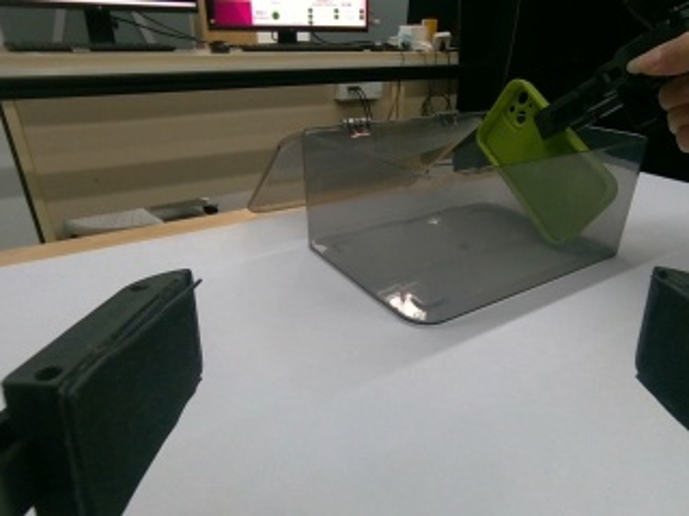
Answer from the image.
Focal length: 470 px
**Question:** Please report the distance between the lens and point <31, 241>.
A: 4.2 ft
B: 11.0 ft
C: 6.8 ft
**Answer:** A

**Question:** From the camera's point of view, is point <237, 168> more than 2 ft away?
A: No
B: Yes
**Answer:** B

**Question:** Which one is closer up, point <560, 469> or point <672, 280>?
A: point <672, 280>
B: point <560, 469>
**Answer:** A

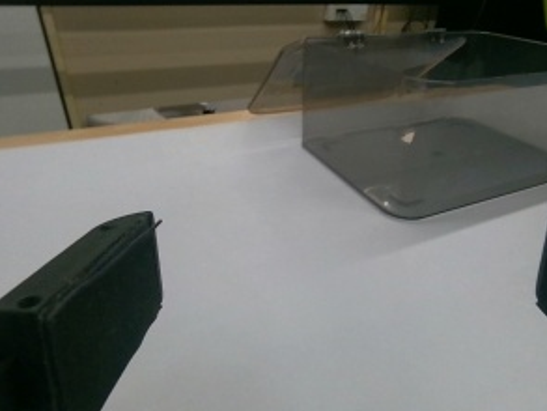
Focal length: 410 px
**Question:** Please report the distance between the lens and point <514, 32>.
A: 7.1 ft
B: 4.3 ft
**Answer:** B

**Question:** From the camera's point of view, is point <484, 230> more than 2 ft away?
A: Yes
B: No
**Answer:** B

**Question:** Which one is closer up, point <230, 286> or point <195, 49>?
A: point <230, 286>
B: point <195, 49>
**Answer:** A

